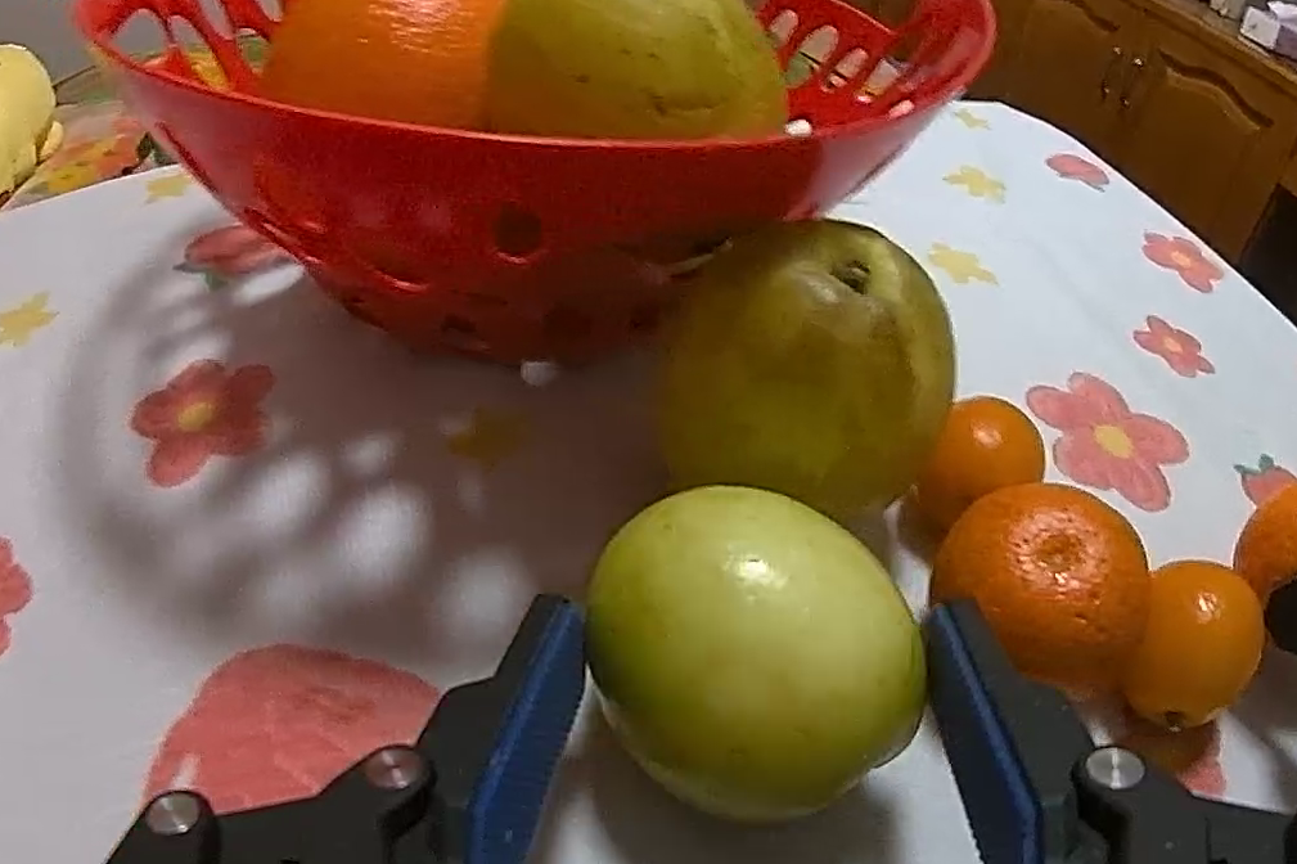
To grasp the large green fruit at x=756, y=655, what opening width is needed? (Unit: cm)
approximately 4.8 cm

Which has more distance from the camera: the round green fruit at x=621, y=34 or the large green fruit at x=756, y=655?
the round green fruit

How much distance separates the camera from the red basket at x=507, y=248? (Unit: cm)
approximately 13.3 cm

